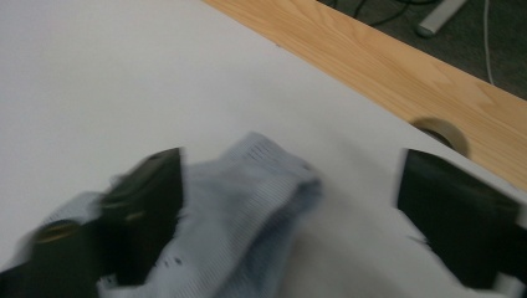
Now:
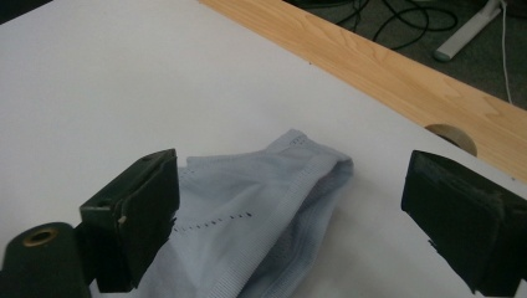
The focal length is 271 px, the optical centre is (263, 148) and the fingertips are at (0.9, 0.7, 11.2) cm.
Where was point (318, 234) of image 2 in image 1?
[276, 269]
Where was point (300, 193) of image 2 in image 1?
[250, 228]
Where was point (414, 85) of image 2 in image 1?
[399, 69]
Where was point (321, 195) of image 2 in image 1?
[285, 220]
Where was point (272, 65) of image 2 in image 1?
[234, 48]
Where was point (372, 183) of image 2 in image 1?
[349, 196]
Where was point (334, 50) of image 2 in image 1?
[308, 28]
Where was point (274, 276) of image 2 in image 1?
out of view
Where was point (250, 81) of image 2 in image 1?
[206, 70]
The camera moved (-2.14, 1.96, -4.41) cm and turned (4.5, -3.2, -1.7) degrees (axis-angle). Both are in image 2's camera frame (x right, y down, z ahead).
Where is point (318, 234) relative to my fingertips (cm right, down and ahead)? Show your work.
Same point in image 1: (276, 269)
Lens distortion: small
Corrected for the turn = (276, 269) rotated by (-4.5, 3.2, 1.7) degrees = (288, 297)
Disparity in y = 297 - 234 = 63 px
Pixels from centre = 297 - 148 = 149 px
Depth = (focal length × move down - pixels from centre × move ahead) / disparity = (271 × 1.96 - 149 × (-4.41)) / 63 = (531.16 - (-657.09)) / 63 = 1188.25 / 63 = 18.9 cm
Right of the camera = (x - centre x) × depth / focal length = (318 - 263) × 18.9 / 271 = 3.8 cm
Down from the camera = (y - centre y) × depth / focal length = (234 - 148) × 18.9 / 271 = 6.0 cm
From the fingertips = (right, down, depth) - fingertips = (3.8, 6.0, 18.9) - (0.9, 0.7, 11.2) = (2.9, 5.3, 7.7) cm
Is that point where the fingertips would close? no
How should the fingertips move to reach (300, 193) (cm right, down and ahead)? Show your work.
Same point in image 1: (250, 228)
Lens distortion: small
Corrected for the turn = (250, 228) rotated by (-4.5, 3.2, 1.7) degrees = (262, 251)
Disparity in y = 251 - 193 = 58 px
Pixels from centre = 251 - 148 = 103 px
Depth = (focal length × move down - pixels from centre × move ahead) / disparity = (271 × 1.96 - 103 × (-4.41)) / 58 = (531.16 - (-454.23)) / 58 = 985.39 / 58 = 17.0 cm
Right of the camera = (x - centre x) × depth / focal length = (300 - 263) × 17.0 / 271 = 2.3 cm
Down from the camera = (y - centre y) × depth / focal length = (193 - 148) × 17.0 / 271 = 2.8 cm
From the fingertips = (right, down, depth) - fingertips = (2.3, 2.8, 17.0) - (0.9, 0.7, 11.2) = (1.4, 2.1, 5.8) cm
Is that point where the fingertips would close? no
